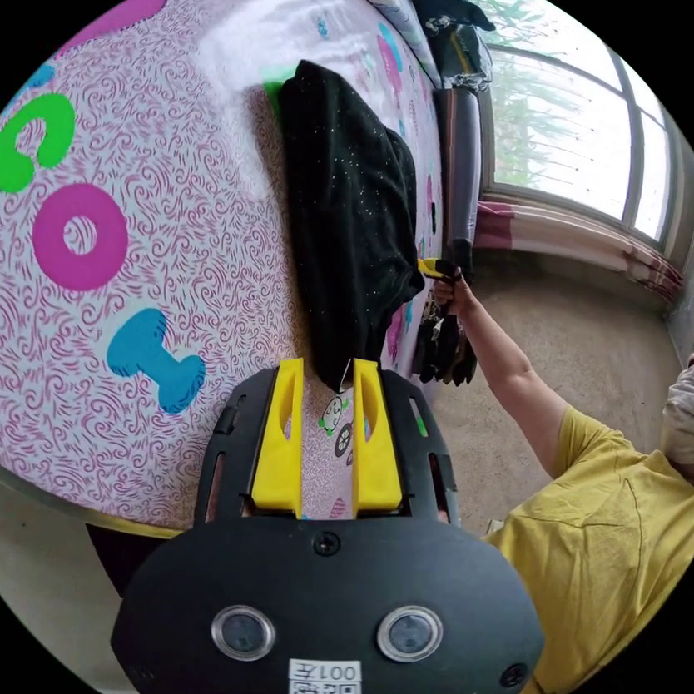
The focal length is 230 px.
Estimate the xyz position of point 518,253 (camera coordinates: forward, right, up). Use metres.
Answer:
(1.507, 1.363, 0.767)

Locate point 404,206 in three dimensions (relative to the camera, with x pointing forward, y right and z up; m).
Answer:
(0.259, 0.073, 0.175)

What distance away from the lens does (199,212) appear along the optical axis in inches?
3.22

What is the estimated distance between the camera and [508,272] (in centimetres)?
151.8

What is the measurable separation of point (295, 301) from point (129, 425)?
12.3 centimetres

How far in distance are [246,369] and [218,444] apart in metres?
0.061

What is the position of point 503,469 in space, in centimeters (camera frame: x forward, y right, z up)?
(82.0, 71.3, -53.1)

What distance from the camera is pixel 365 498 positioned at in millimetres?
60

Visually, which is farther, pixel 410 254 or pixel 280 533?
pixel 410 254

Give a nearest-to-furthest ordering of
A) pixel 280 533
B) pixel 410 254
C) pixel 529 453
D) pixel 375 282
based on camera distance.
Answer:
pixel 280 533 → pixel 375 282 → pixel 410 254 → pixel 529 453

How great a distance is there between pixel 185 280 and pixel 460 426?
1.165m

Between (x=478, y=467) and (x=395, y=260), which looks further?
(x=478, y=467)

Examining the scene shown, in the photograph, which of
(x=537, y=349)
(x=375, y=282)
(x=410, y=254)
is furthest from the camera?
(x=537, y=349)

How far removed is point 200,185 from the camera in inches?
3.04

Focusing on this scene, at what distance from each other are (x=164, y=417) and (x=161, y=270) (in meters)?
0.064

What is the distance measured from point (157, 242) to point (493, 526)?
1.222 meters

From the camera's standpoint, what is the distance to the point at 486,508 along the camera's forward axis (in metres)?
0.747

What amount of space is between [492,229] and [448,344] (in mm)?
1121

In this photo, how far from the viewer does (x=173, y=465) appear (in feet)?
0.282

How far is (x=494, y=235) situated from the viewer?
1320 millimetres

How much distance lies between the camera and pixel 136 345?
0.069 meters

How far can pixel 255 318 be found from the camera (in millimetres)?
128

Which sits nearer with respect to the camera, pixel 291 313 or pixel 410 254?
pixel 291 313
